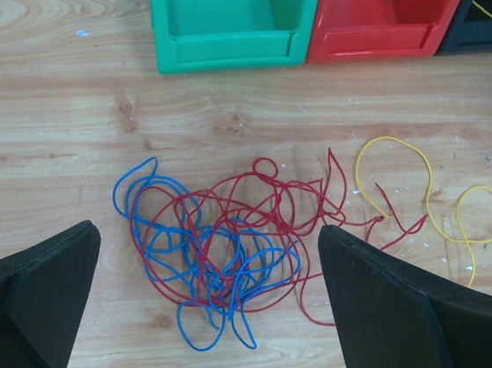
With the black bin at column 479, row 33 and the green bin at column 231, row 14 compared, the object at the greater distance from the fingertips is the black bin.
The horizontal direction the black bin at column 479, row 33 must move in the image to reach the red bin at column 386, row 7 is left.
